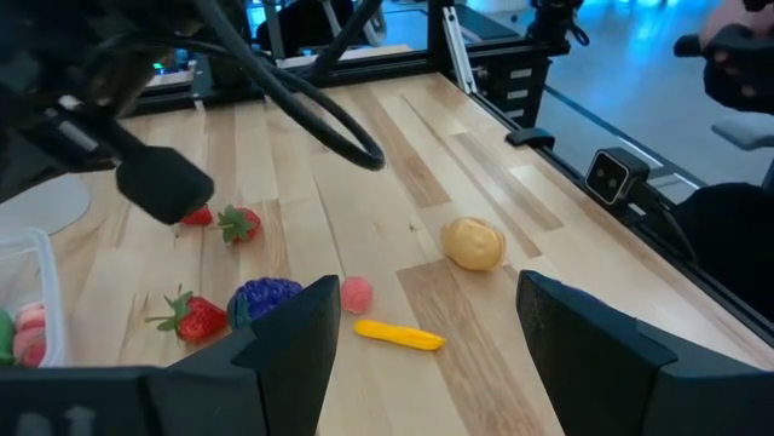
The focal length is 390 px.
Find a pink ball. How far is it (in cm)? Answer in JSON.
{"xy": [356, 286], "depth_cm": 30.7}
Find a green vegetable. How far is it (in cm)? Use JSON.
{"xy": [6, 322], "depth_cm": 28.0}
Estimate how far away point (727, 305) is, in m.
0.31
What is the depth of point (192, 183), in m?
0.21
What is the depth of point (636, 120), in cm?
242.2
